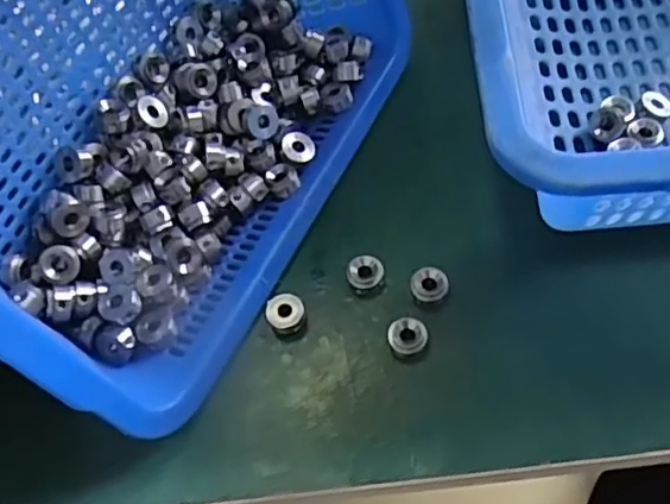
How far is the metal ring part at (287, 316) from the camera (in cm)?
37.9
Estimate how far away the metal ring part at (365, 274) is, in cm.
38.5
